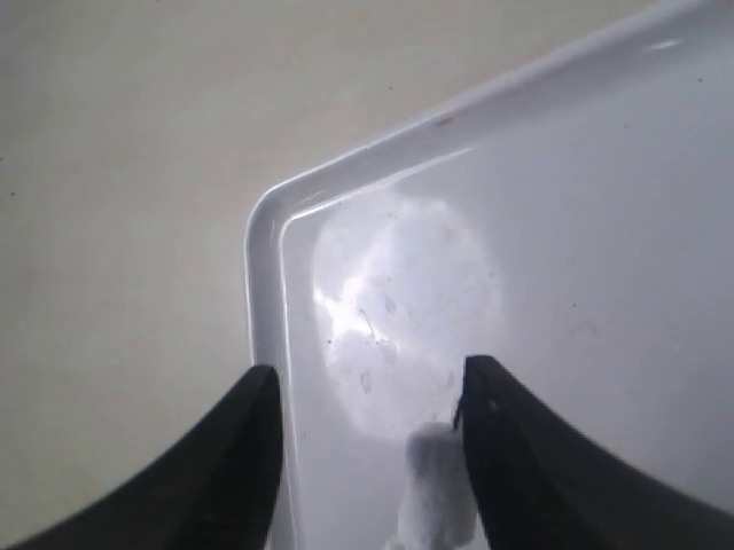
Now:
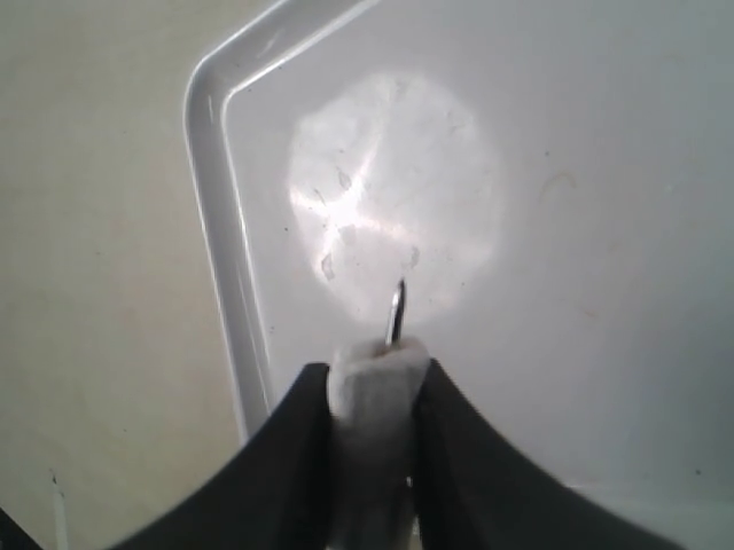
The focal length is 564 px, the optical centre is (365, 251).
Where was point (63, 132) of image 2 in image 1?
[121, 231]
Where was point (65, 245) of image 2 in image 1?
[102, 334]
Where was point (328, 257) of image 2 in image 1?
[368, 371]
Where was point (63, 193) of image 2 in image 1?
[110, 285]
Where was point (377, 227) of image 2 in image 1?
[417, 350]
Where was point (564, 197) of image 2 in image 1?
[588, 343]
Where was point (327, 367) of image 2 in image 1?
on the gripper
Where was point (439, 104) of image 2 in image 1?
[481, 252]
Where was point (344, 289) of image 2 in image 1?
[380, 403]
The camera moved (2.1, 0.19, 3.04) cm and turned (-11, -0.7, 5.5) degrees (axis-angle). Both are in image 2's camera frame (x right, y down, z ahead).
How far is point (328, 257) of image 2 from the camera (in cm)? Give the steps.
Same point in image 1: (368, 371)
Lens distortion: small
Corrected for the turn = (368, 371) rotated by (11, 0.7, -5.5) degrees = (381, 260)
Shift in x = 381 - 328 = 53 px
Pixels from centre = 381 - 365 = 16 px
Depth = (focal length * move right - pixels from centre * move ahead) / shift = (564 * 2.1 - 16 * 3.04) / 53 = (1184.4 - 48.64) / 53 = 1135.76 / 53 = 21.4 cm
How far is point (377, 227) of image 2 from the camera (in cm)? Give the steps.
Same point in image 1: (417, 350)
Lens distortion: small
Corrected for the turn = (417, 350) rotated by (11, 0.7, -5.5) degrees = (427, 235)
Shift in x = 427 - 377 = 50 px
Pixels from centre = 427 - 365 = 62 px
Depth = (focal length * move right - pixels from centre * move ahead) / shift = (564 * 2.1 - 62 * 3.04) / 50 = (1184.4 - 188.48) / 50 = 995.92 / 50 = 19.9 cm
